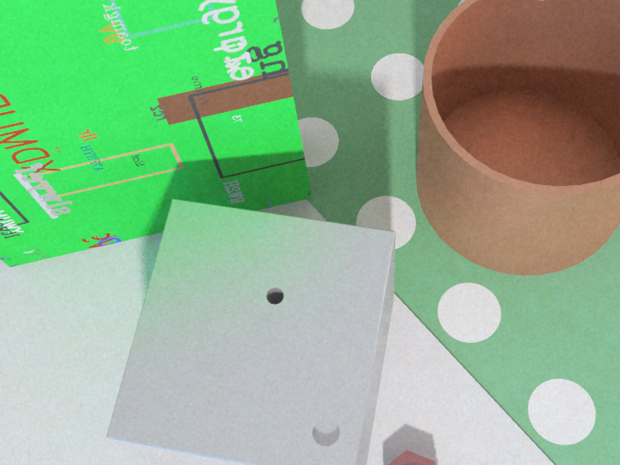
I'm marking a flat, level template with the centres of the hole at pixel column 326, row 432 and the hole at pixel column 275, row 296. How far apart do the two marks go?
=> Around 4.8 centimeters
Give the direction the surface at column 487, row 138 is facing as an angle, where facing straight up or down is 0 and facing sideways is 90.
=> Around 0°
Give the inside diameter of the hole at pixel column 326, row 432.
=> Around 0.8 centimeters
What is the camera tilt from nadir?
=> Around 23°
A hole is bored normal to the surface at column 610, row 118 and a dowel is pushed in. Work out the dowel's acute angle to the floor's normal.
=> Around 90°
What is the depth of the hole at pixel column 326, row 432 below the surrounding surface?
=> Around 0.4 centimeters
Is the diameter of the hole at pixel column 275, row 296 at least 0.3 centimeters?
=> Yes
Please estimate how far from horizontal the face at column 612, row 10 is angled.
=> Around 90°
